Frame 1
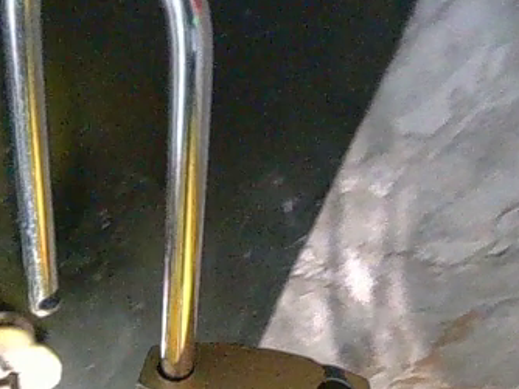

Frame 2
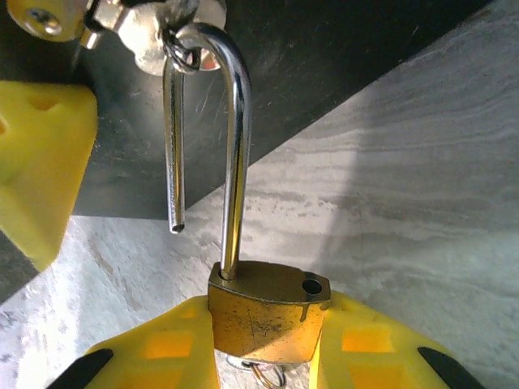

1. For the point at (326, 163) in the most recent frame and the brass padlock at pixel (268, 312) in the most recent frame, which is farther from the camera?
The point at (326, 163) in the most recent frame.
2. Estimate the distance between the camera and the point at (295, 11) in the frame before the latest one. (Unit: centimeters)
8.5 cm.
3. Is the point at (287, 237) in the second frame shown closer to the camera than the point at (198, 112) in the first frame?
No.
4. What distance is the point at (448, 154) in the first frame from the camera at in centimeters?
9.2 cm.
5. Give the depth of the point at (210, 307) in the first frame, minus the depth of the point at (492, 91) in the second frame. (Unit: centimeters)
4.2 cm.
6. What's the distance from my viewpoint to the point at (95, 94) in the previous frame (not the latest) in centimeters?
7.5 cm.
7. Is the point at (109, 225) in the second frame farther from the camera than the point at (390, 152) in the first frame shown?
Yes.
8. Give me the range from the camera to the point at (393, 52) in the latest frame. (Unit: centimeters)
8.4 cm.
